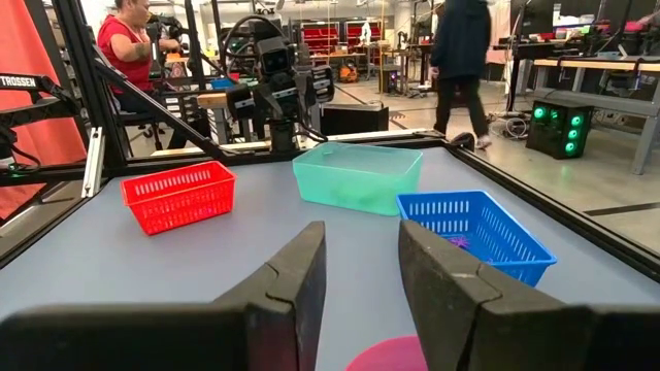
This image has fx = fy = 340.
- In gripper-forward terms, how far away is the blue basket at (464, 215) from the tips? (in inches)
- The blue basket at (464, 215) is 11.2 inches ahead.
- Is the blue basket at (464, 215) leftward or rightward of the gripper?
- From what I can see, right.
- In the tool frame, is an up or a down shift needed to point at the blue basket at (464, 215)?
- You'd move down.
